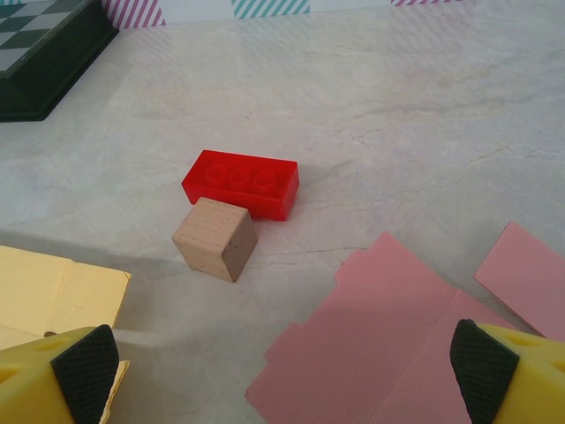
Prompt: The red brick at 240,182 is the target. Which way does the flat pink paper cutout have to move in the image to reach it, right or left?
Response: Left

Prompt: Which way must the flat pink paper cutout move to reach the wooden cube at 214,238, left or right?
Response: Left

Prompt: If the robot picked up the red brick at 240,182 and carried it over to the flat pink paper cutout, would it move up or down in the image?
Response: Down

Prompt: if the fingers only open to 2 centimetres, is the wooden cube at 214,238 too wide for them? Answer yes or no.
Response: Yes

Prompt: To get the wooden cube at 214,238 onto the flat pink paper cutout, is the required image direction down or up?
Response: Down

